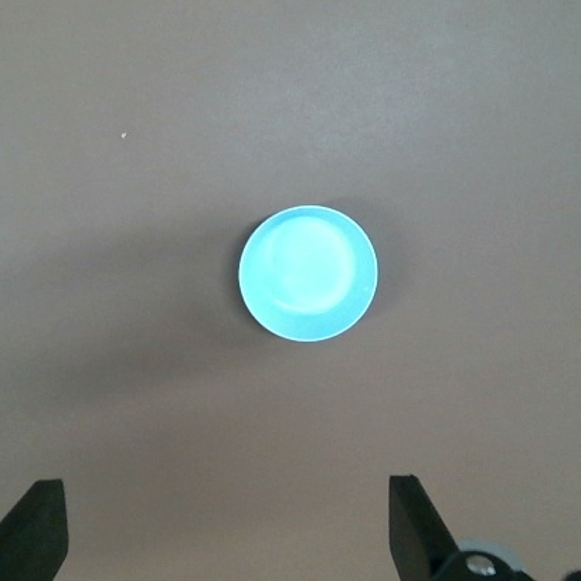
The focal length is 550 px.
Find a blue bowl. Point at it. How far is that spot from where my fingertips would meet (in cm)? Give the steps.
Where the fingertips would meet: at (228, 486), depth ≈ 16.4 cm
Blue bowl: at (308, 274), depth ≈ 51.7 cm
Ahead = object depth - fingertip depth = 51.7 - 16.4 = 35.3 cm
Right of the fingertips ≈ 5.2 cm
Down from the fingertips ≈ -7.2 cm
Straight-line distance = √(ahead² + right² + down²) = √(35.3² + 5.2² + (-7.2)²) = 36.4 cm
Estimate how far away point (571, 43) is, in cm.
47.5
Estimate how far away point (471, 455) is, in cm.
56.0
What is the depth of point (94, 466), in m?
0.561
